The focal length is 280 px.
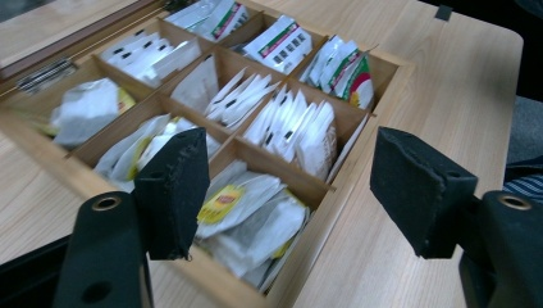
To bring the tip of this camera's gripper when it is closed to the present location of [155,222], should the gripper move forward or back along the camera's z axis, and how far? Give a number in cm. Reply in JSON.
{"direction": "back", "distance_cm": 3.3}

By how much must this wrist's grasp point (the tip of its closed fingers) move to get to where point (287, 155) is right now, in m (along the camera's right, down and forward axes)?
(0.005, 0.006, 0.071)

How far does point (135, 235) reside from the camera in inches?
2.42

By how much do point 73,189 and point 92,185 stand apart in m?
0.01

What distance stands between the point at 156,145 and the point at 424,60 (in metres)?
0.35

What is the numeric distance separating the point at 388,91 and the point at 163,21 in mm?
203

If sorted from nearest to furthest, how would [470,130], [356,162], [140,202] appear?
[140,202], [356,162], [470,130]

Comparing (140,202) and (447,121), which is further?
(447,121)

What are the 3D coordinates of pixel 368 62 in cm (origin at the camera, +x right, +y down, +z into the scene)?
(8.4, -8.0, 24.2)

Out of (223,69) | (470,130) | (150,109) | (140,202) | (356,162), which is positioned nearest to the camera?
(140,202)

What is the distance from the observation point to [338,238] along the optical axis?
21.9 cm

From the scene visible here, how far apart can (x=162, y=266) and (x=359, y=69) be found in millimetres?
213

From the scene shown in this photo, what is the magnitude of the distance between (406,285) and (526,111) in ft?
4.75

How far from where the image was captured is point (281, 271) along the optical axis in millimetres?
134

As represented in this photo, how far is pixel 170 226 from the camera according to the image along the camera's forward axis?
0.07 m

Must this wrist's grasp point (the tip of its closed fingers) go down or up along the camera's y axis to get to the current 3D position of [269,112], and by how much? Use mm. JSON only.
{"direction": "up", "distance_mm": 24}

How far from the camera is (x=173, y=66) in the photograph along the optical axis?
0.739 feet

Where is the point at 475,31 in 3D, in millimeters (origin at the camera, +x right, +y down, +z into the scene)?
(305, -183, 412)

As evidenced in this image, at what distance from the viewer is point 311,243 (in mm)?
142

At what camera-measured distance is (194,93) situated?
0.724 feet

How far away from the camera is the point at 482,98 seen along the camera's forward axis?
1.071 ft

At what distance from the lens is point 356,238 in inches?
8.68

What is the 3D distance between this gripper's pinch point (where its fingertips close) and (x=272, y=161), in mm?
65

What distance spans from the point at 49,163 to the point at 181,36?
147 mm

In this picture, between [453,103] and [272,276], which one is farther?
[453,103]

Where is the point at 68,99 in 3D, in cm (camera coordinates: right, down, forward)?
(-14.9, -4.0, 20.3)

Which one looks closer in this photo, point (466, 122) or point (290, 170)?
point (290, 170)
